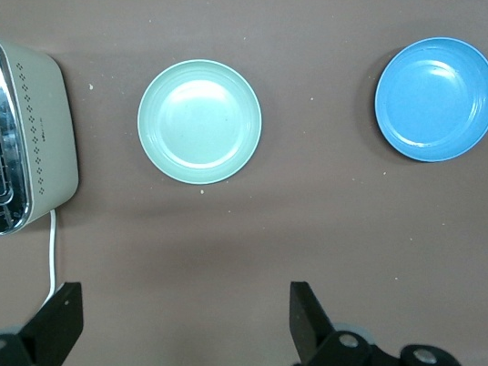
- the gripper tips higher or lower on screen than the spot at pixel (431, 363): higher
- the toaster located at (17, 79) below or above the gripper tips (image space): above
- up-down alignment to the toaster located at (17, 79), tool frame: up 131mm
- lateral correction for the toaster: left 224mm
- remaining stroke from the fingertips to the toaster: 274mm
